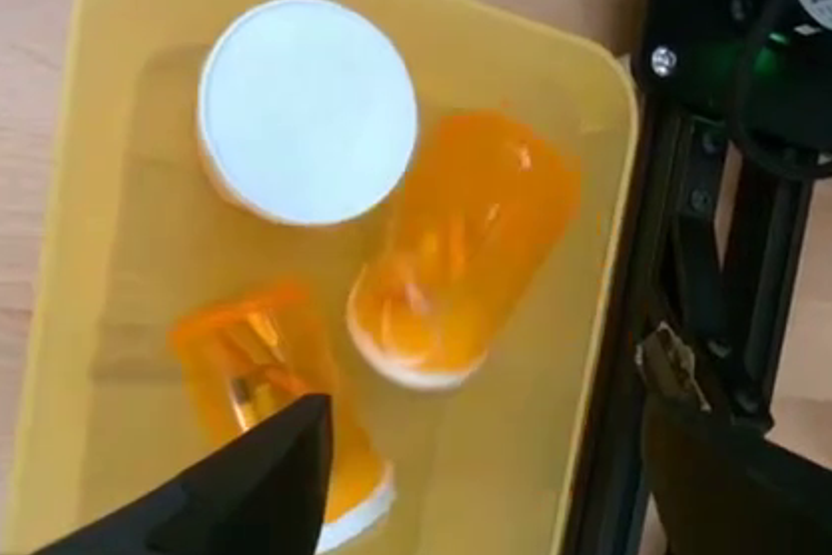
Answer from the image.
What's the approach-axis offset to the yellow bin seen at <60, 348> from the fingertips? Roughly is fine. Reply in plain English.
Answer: Moving straight along its axis, the tool tip reaches the level of the yellow bin seen at <60, 348> after 7 centimeters.
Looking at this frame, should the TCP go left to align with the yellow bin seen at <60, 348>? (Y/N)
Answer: Y.
